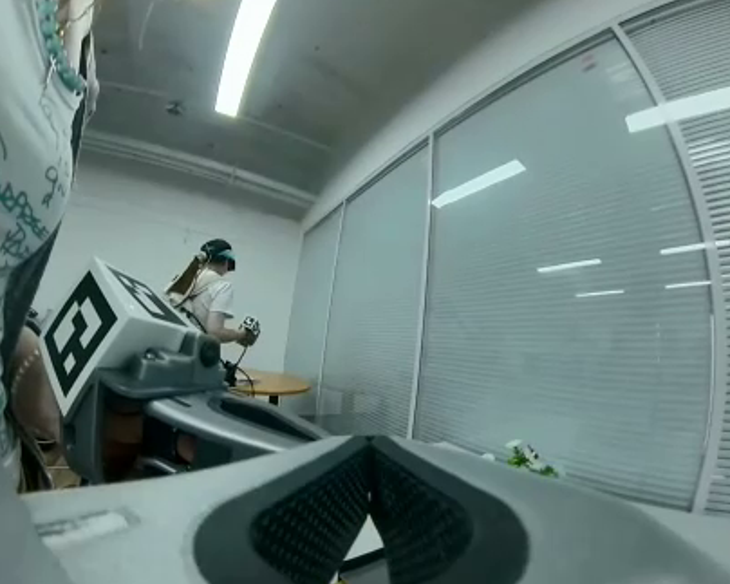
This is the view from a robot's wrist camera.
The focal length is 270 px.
distance from the surface at (306, 94) to the surface at (262, 382) is roughly 3.01 meters
distance from the surface at (414, 226) to the surface at (123, 248) is roughly 3.27 meters
distance from the surface at (427, 272) to the surface at (427, 96) is roughly 1.34 meters
From the lens, the surface at (414, 226) is about 1.56 meters away.
Taking the surface at (262, 382) as the reference, the surface at (306, 94) is farther away by 0.70 meters.
The z-distance from the camera to the surface at (477, 353) is 1.04 meters.
The distance from the camera to the surface at (427, 272) is 1.40 meters.
